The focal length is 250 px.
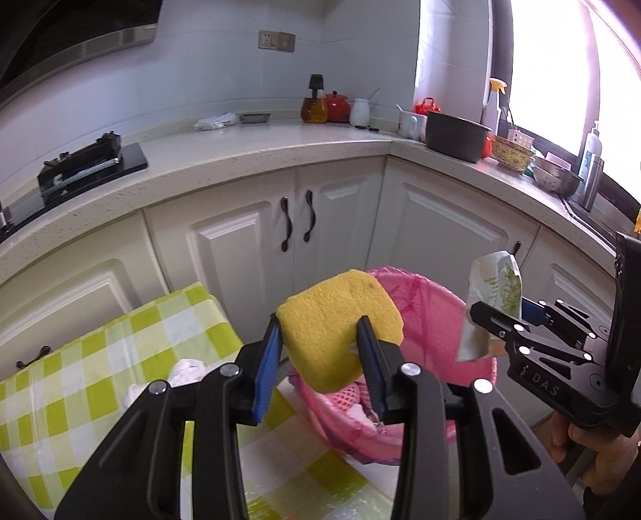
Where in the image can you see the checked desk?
[80, 376]

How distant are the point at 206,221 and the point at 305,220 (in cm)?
23.3

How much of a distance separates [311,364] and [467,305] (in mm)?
149

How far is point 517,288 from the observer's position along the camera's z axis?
0.158 meters

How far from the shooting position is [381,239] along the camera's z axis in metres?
0.764

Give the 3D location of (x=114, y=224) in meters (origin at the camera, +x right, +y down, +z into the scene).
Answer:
(-0.301, -0.057, 0.268)

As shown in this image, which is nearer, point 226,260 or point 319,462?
point 319,462

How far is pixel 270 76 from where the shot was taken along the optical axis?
2.594 feet

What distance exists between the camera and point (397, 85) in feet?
2.232

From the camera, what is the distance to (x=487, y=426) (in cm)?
4.5

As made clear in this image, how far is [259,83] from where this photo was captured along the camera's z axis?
78.3cm

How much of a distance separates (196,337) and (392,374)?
1.032ft

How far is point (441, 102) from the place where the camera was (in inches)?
31.47

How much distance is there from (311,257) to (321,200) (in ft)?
0.509

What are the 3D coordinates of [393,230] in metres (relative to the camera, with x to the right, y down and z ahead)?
(0.222, -0.098, 0.714)

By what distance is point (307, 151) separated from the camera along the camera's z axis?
42.0cm

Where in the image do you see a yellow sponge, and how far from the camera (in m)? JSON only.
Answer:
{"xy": [337, 328], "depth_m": 0.121}

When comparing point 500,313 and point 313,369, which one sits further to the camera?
point 500,313
